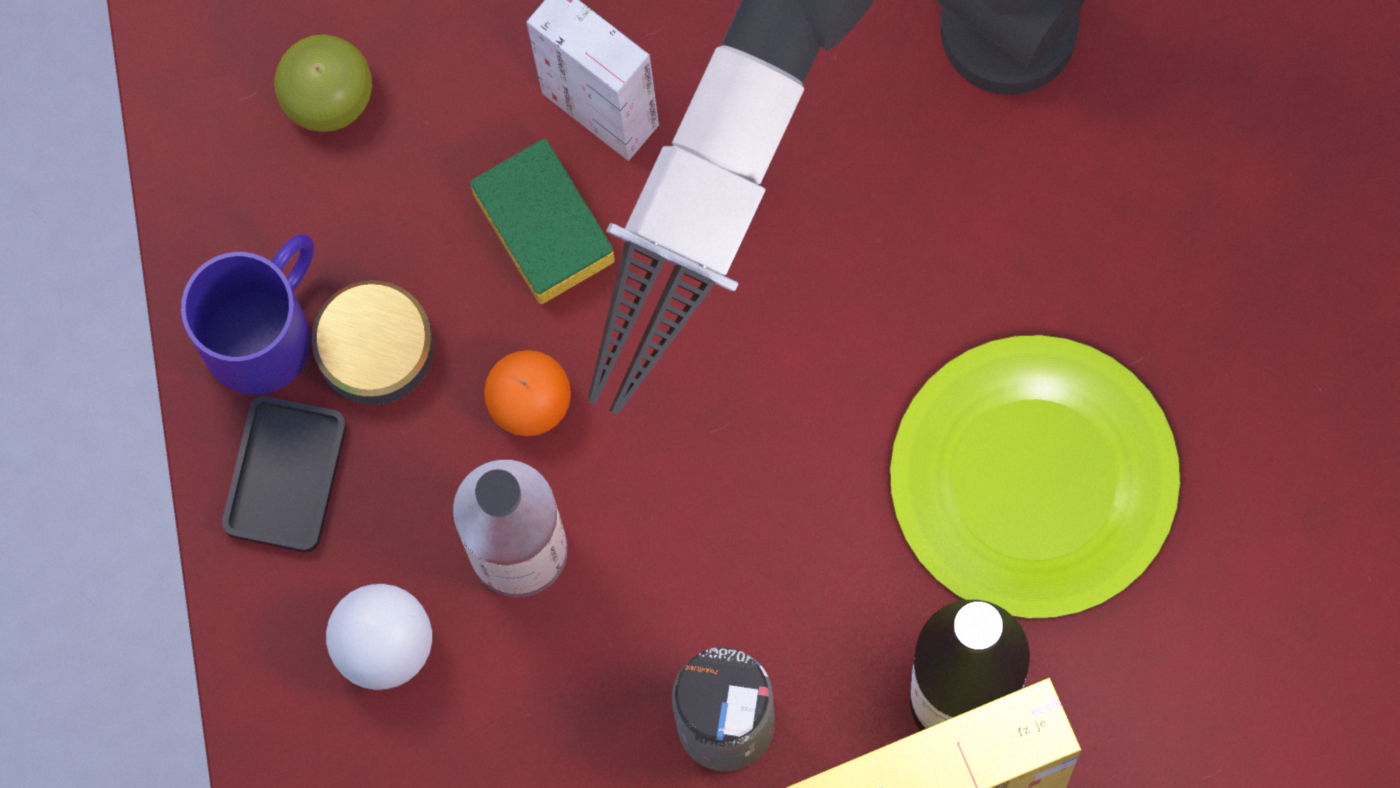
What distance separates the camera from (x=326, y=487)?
10.081 ft

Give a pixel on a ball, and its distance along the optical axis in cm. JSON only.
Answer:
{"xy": [379, 636], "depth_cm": 298.6}

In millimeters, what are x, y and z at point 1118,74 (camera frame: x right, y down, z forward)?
(304, -232, 3138)

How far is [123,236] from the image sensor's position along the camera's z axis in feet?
13.516

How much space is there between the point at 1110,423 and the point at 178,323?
673mm

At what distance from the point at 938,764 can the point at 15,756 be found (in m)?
1.509

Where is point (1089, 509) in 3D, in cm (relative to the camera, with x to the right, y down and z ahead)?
(27.6, 8.2, 306.2)

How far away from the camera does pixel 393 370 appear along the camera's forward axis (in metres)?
3.067

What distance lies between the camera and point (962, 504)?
306.5 cm

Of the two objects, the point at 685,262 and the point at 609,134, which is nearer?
the point at 685,262

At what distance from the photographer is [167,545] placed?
4.050m

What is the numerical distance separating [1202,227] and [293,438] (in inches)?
26.39

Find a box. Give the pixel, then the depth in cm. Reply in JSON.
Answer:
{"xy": [594, 74], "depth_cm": 297.2}

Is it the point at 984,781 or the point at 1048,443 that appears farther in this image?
the point at 1048,443

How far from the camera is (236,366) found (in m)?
3.017

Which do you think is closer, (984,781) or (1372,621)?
(984,781)

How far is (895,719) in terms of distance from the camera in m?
3.036

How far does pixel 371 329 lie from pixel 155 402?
1.047 m

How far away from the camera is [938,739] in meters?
2.729
